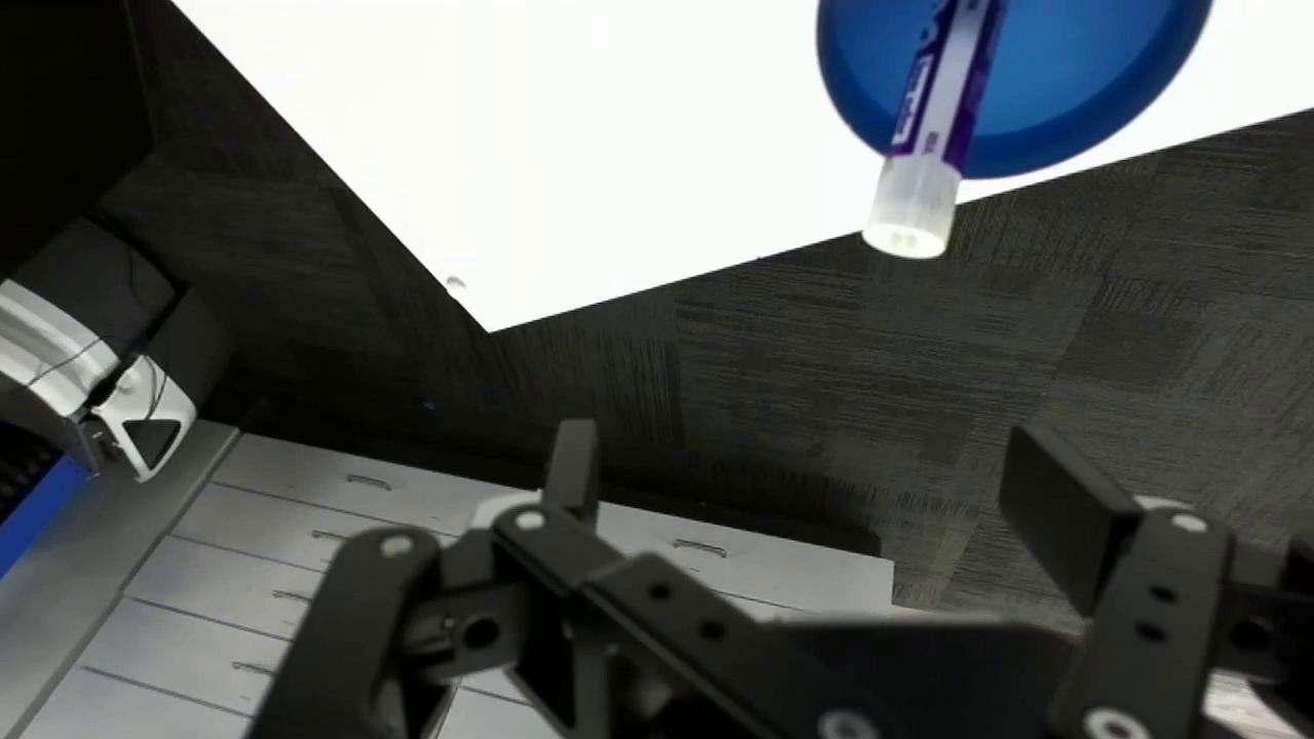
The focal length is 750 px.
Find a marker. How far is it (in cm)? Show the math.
Pixel: (940, 112)
Opposite edges: (898, 115), (970, 134)
Apparent span = √((970 − 898)² + (134 − 115)²) = 74 px
True span ≈ 1.6 cm
Depth = focal length × true span ÷ apparent span = 750 × 1.6 ÷ 74 = 16.2 cm
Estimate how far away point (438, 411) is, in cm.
180.6
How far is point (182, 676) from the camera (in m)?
1.574
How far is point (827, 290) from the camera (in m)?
1.201
